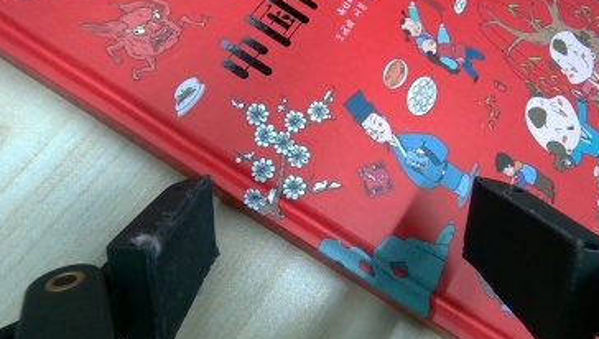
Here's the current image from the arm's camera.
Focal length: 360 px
Of the point at (557,282) and the point at (507,143), the more distant from the viewpoint is the point at (507,143).
From the lens, the point at (213,170) is about 9.2 cm away.
The point at (328,88) sits 10.6 cm from the camera.
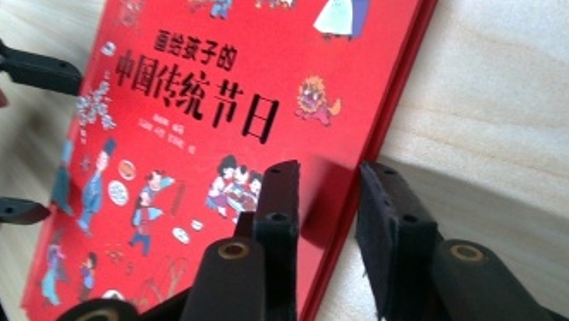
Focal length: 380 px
Of the point at (464,35) and the point at (222,146), the more distant from the viewpoint is the point at (222,146).
From the lens, the point at (165,236) is about 15.5 cm away.
The point at (195,158) sits 15.0 cm from the camera.
